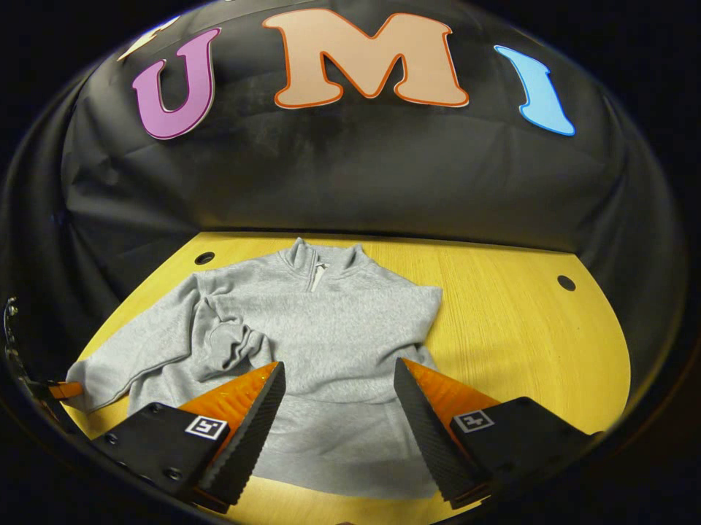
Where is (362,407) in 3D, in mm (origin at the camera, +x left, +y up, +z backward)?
(-16, -175, -207)

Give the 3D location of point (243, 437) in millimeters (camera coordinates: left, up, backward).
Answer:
(40, -76, -59)

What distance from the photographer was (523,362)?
241mm

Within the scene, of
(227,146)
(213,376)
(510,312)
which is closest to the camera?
(213,376)

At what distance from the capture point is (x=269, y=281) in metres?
0.412

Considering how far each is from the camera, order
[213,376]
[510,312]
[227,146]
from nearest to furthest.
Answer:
1. [213,376]
2. [510,312]
3. [227,146]

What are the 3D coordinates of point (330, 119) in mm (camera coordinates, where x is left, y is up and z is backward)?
(32, 307, -366)

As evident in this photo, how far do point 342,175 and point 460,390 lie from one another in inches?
17.68

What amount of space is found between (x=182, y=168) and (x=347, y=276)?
0.470 metres

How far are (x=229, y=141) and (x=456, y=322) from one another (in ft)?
1.859

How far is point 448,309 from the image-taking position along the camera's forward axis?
1.138ft

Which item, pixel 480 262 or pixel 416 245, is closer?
pixel 480 262

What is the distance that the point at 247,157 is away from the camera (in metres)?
0.414

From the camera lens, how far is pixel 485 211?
1.454 feet

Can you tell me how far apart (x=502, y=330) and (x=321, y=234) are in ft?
1.481

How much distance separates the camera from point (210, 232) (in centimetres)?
61.1

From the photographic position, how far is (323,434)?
179mm

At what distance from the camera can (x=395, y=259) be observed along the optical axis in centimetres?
46.6

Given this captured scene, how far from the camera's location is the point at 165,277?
43.8 cm

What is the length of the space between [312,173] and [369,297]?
1.004ft

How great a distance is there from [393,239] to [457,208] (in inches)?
6.61

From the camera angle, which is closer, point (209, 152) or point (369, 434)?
point (369, 434)

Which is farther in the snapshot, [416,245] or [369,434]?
[416,245]
